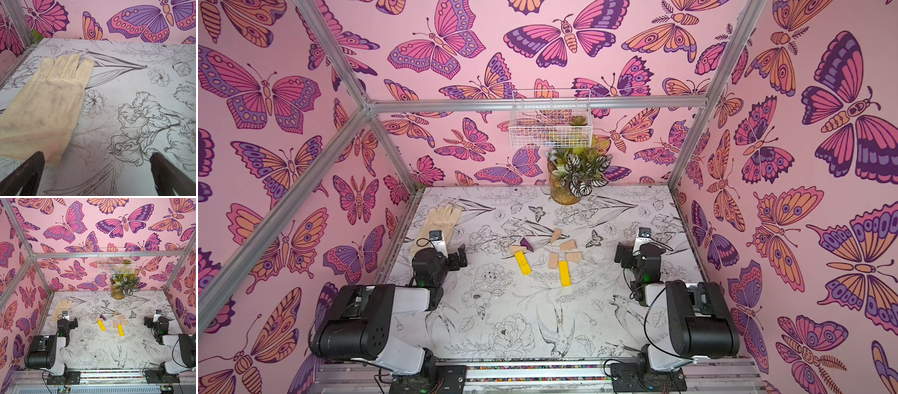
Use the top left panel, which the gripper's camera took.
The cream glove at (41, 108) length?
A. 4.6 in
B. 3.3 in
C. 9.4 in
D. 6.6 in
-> C
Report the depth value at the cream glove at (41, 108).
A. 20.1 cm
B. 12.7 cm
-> A
